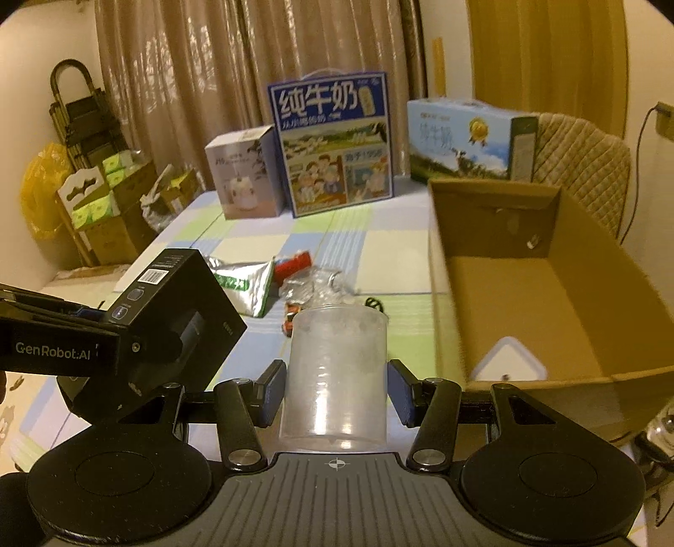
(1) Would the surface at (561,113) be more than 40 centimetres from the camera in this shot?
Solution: yes
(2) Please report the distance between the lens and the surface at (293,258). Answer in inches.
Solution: 17.8 inches
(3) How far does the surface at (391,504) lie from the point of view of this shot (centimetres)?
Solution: 4.5 centimetres
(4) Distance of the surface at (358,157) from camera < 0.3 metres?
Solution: no
